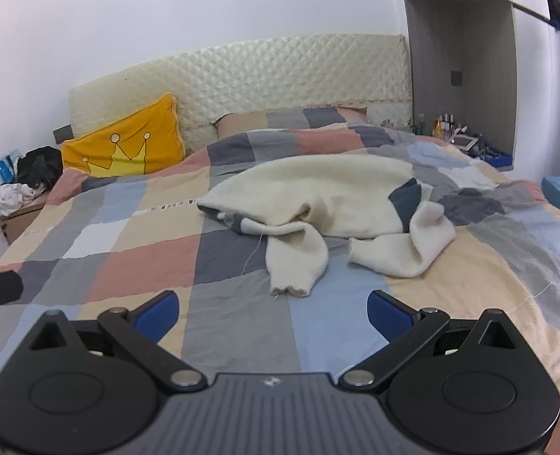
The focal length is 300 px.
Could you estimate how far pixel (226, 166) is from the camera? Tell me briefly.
Judging by eye, pixel (226, 166) is 102.8 centimeters from the camera.
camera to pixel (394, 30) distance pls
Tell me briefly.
From the lens, pixel (394, 30) is about 124.5 centimeters away.
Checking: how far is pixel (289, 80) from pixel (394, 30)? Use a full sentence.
Taking depth into account, pixel (289, 80) and pixel (394, 30) are 68.5 centimeters apart.
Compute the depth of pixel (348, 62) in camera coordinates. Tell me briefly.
The scene depth at pixel (348, 62) is 124.5 centimeters.
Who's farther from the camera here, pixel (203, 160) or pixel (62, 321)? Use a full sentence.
Between pixel (62, 321) and pixel (203, 160), the one that lies farther from the camera is pixel (203, 160).
